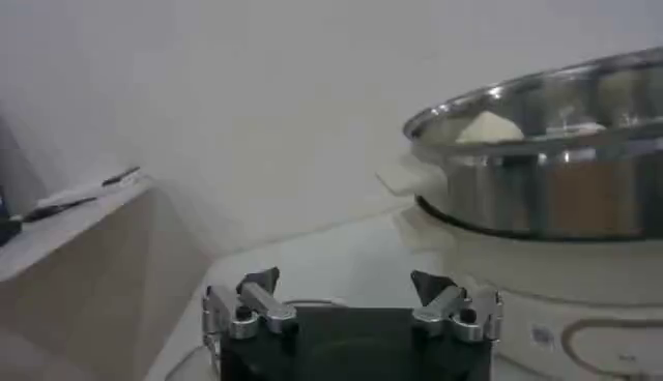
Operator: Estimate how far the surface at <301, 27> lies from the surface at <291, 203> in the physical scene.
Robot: The straight-line distance between the surface at <291, 203> and the surface at <301, 27> is 33.6 cm.
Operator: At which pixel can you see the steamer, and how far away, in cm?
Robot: <540, 155>, 20.6 cm
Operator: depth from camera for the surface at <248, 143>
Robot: Looking through the camera, the surface at <248, 143> is about 67.5 cm away.
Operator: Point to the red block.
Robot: There isn't a red block in this view.
